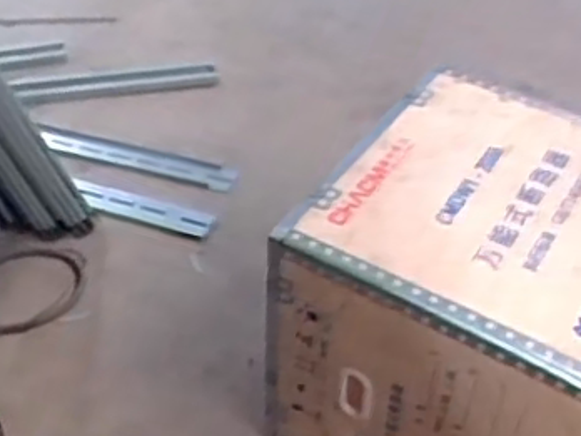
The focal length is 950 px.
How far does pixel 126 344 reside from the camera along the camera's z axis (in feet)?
5.852

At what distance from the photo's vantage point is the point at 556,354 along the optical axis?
1.142 metres

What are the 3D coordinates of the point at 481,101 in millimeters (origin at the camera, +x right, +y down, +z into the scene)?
(318, -194, 1585)

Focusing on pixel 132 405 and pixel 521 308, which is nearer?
pixel 521 308

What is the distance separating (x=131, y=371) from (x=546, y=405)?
83.4cm

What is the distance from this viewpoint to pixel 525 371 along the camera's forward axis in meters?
1.140

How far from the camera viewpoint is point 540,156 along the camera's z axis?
1.444 meters

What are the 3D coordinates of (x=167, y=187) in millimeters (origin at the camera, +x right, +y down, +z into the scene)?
(-284, -69, 2189)

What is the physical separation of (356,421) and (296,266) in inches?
11.64

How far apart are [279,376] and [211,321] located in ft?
1.257

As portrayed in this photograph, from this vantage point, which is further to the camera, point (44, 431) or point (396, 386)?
point (44, 431)

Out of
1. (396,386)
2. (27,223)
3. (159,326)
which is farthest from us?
(27,223)

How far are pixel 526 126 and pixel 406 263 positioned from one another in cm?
41.6

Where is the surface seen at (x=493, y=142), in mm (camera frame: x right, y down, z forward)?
(315, -116, 1476)

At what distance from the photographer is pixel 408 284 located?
3.988 ft

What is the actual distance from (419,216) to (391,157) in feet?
0.485

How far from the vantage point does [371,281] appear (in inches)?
48.38

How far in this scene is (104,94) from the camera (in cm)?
245.1

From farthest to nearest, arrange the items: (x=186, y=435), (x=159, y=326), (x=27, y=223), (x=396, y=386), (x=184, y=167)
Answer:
1. (x=184, y=167)
2. (x=27, y=223)
3. (x=159, y=326)
4. (x=186, y=435)
5. (x=396, y=386)

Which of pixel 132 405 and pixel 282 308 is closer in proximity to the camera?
pixel 282 308

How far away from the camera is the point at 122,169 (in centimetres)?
225.6

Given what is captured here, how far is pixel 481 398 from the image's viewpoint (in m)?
1.223

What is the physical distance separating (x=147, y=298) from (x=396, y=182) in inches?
26.87
